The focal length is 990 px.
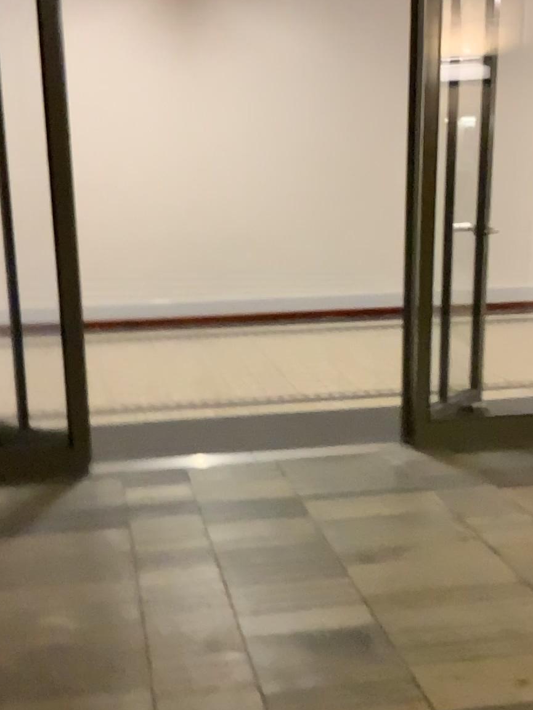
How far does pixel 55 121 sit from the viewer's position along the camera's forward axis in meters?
4.42

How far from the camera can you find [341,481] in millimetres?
4556

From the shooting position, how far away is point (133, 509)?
425 centimetres

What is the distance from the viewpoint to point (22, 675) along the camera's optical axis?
291 cm

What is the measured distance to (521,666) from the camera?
9.59 feet

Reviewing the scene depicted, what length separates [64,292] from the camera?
15.0 feet

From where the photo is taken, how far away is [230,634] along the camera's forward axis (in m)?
3.14

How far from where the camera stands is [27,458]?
484cm

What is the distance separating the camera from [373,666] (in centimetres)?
294

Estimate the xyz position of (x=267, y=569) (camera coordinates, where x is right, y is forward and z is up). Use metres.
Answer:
(0.00, 3.63, -0.79)

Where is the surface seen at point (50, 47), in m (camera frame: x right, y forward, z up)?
(-0.94, 4.42, 1.34)
